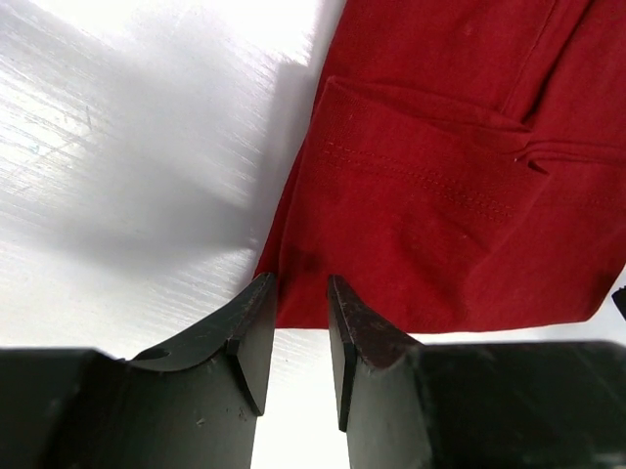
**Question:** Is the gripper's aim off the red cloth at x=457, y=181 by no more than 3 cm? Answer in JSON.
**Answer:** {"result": false}

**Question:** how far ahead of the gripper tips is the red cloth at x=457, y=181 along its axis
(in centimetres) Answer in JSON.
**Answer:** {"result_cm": 4.6}

